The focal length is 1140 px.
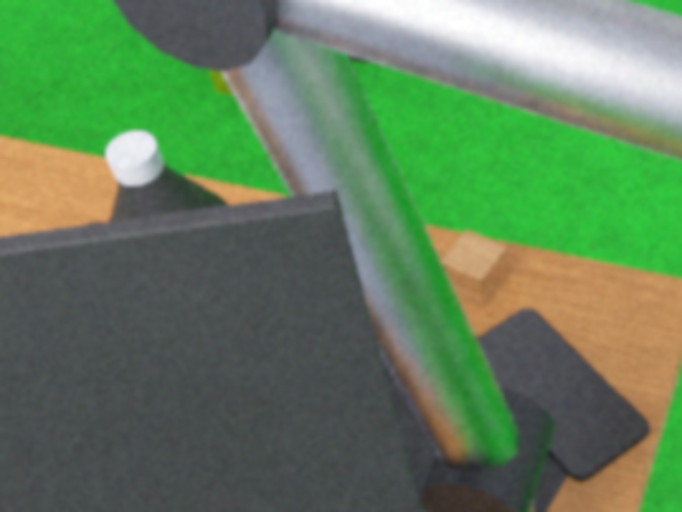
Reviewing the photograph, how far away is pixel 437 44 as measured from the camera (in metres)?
0.413

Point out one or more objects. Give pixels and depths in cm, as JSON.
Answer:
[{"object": "phone", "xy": [564, 391], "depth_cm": 89.6}]

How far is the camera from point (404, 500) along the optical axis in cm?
49.6

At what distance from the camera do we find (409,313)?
1.840 ft

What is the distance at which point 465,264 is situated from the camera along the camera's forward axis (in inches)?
37.68

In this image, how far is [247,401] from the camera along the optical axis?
17.07 inches

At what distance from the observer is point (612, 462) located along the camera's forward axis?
85.3 centimetres

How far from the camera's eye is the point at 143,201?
2.362 feet
